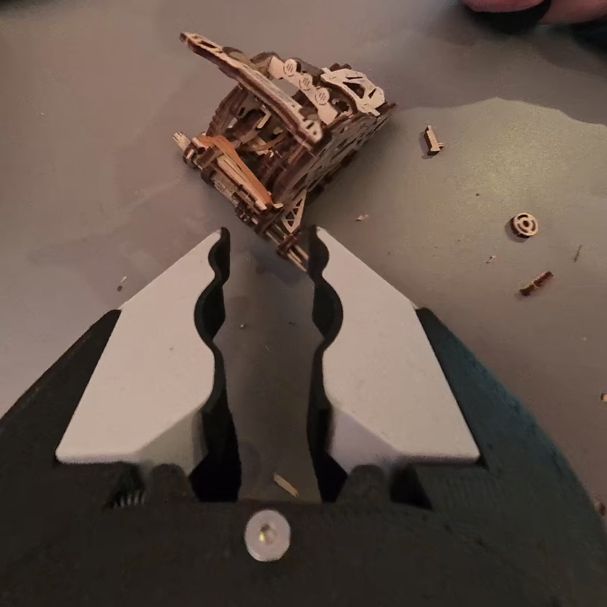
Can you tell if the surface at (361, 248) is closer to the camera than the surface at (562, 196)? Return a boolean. True
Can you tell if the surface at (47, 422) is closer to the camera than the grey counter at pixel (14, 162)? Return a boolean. True
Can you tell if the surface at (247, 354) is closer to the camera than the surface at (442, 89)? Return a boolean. True
